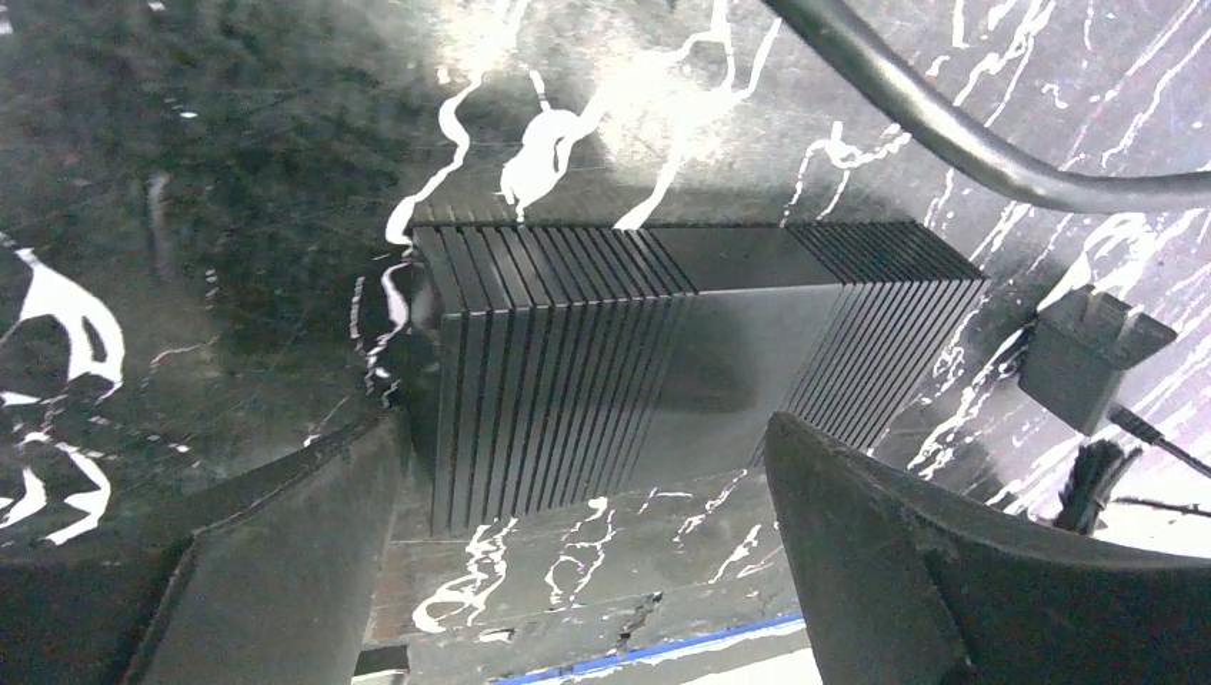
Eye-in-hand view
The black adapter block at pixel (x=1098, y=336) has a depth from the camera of 22 centimetres.
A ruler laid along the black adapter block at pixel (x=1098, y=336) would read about 5 centimetres.
